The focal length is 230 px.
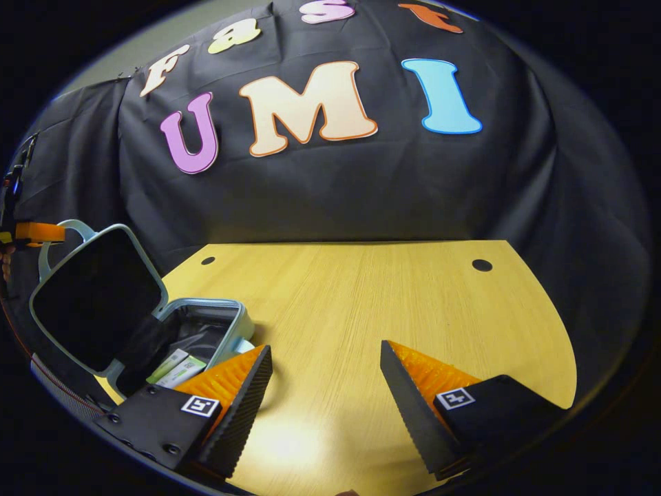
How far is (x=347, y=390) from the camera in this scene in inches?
10.52

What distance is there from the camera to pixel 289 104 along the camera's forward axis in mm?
487

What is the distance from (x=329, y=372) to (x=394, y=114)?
67.4 centimetres

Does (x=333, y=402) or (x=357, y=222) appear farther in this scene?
(x=357, y=222)

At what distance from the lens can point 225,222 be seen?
71.7 centimetres

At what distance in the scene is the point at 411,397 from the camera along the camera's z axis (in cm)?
7.6

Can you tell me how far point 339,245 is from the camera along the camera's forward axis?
684mm

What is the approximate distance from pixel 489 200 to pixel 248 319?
2.372 feet

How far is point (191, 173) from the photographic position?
2.041 ft

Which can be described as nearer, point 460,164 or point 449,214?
point 460,164

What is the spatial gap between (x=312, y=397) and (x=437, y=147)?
26.90 inches

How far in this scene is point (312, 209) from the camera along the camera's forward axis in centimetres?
64.4

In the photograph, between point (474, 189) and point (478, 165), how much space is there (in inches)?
3.21

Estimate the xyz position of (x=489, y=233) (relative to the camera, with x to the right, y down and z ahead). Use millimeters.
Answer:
(510, -55, 572)

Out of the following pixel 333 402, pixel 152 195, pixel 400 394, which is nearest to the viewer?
pixel 400 394

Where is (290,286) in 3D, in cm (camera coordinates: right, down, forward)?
(-9.7, 10.9, 52.8)

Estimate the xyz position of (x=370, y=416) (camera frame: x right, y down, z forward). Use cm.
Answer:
(5.9, 26.5, 21.8)

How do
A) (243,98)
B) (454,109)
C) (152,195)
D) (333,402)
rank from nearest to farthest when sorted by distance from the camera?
(333,402)
(454,109)
(243,98)
(152,195)

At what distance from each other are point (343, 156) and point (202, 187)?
1.619ft

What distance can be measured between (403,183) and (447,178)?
129 millimetres

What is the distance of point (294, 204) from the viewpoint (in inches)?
25.41

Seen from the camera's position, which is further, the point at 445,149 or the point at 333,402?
the point at 445,149

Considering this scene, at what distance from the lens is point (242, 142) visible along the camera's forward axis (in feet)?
1.817
